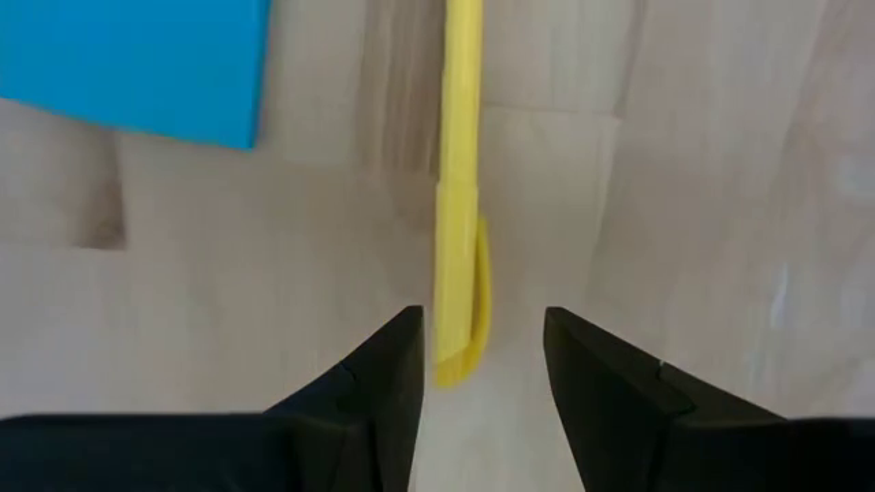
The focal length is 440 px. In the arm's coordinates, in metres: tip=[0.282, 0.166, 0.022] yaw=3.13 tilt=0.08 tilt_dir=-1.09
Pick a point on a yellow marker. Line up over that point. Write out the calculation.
Yellow marker: pixel (462, 289)
Spot straight below the gripper: (479, 301)
Gap right in the image ≈ -0.004 m
Gap up in the image ≈ 0.004 m
Image right, in the arm's axes = (cos(yaw), sin(yaw)) = (cos(3.13), sin(3.13)) = (-1.000, 0.012)
Image up, in the arm's axes = (-sin(yaw), cos(yaw)) = (-0.012, -1.000)
Move = gap right · image right + gap up · image up = -0.004 · (-1.000, 0.012) + 0.004 · (-0.012, -1.000) = (0.004, -0.004) m
New position = tip + move = (0.282, 0.166) + (0.004, -0.004) = (0.286, 0.162) m
Distance to move = √(0.004² + (-0.004)²) = 0.006 m
Lined up before moving (within 0.02 m)? 0.006 < 0.02, so yes
